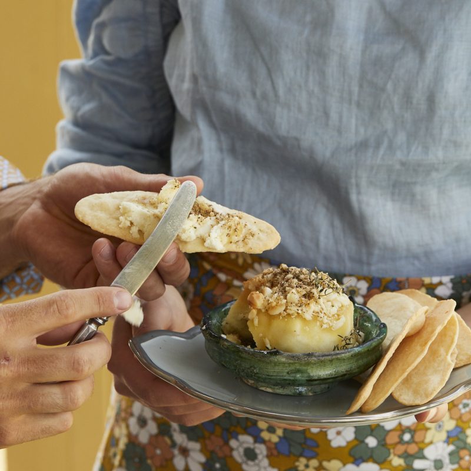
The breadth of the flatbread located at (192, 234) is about two inches.
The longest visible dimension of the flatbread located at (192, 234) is six inches.
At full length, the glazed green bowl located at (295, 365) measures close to five inches.
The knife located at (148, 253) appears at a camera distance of twenty-six inches.
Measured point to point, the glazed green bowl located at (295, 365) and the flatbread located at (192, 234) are five inches apart.
